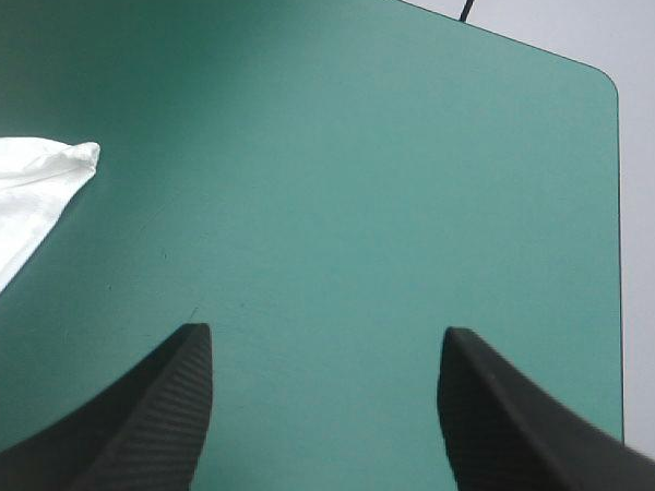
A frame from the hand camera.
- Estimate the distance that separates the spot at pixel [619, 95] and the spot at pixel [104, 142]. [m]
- 0.564 m
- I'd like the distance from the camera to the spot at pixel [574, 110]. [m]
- 0.597 m
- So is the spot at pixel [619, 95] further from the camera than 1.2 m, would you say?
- Nope
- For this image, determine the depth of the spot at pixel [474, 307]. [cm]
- 47.8 cm
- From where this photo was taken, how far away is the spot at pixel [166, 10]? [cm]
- 52.7 cm
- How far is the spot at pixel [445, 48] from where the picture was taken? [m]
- 0.589 m
